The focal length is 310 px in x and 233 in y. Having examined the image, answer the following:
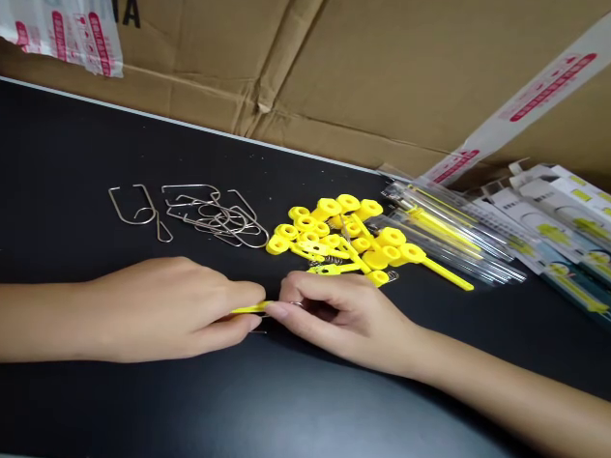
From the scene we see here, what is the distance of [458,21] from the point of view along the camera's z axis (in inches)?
11.19

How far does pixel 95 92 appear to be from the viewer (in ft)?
1.015

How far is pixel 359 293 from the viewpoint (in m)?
0.211

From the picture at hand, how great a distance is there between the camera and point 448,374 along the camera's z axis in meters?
0.230

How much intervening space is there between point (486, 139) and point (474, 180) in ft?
0.263

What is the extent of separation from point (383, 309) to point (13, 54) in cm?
49.6

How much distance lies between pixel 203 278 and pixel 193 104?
28.7cm

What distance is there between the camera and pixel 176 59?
0.936ft

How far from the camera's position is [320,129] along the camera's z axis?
0.385 metres

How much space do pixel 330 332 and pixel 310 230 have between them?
0.424 ft

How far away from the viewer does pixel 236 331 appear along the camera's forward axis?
0.193 m

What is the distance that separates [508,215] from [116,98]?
0.488 meters

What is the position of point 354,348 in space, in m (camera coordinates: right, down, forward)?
(0.027, 0.095, 0.210)

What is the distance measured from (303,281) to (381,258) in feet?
0.445

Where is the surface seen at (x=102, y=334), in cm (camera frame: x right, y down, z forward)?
(-10.0, 6.9, 14.1)

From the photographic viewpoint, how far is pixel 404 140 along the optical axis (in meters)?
0.407

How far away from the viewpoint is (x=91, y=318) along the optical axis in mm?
140

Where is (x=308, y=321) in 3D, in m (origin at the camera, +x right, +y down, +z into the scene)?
(0.000, 0.076, 0.207)
